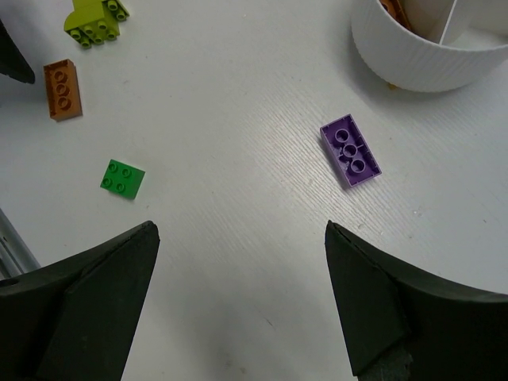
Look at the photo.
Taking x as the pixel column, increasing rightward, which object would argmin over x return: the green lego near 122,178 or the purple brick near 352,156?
the green lego
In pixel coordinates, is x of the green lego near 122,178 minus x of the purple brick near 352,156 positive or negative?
negative
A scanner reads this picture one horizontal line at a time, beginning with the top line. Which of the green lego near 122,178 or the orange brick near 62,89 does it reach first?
the orange brick
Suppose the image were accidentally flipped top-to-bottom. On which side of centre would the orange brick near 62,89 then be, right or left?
left
